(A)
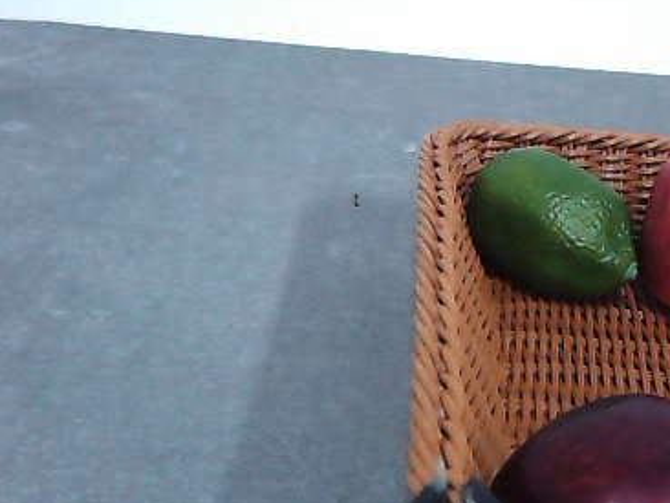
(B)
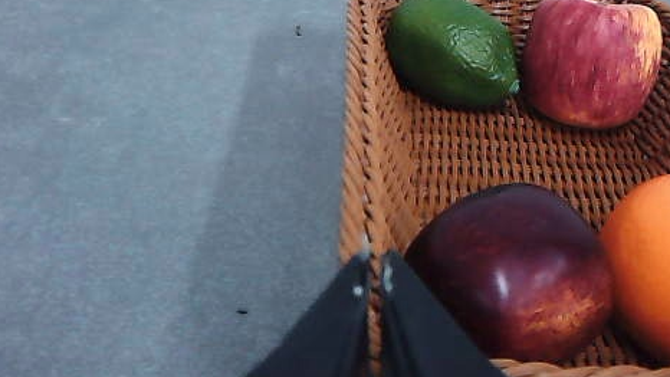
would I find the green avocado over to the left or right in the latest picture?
Right.
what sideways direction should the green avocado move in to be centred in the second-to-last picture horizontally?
Left.
